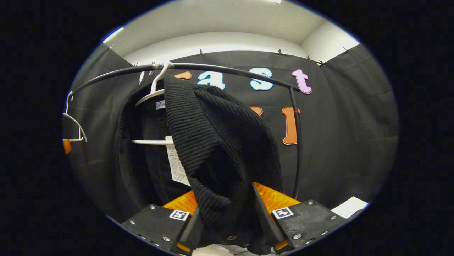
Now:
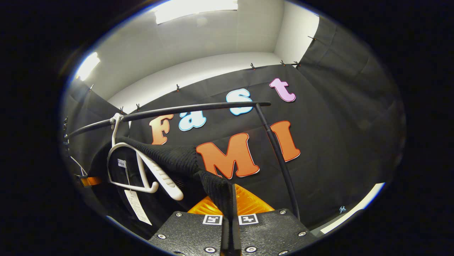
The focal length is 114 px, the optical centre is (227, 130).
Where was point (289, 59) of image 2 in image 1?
[315, 57]
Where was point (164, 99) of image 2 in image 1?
[184, 60]
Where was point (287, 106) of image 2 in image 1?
[302, 96]
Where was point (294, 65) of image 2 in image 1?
[318, 63]
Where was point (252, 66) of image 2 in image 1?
[279, 51]
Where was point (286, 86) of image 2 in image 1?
[305, 79]
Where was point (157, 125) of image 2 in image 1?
hidden
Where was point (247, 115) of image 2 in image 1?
[265, 93]
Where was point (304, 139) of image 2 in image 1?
[307, 130]
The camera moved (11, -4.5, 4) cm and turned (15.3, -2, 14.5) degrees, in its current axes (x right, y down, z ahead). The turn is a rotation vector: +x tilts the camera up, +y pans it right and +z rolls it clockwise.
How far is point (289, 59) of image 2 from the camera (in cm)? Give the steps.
In image 1: (315, 57)
Lens distortion: too large to triangulate
Estimated depth ≈ 172.7 cm
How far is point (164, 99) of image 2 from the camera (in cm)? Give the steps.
In image 1: (184, 60)
Lens distortion: too large to triangulate
Estimated depth ≈ 109.4 cm
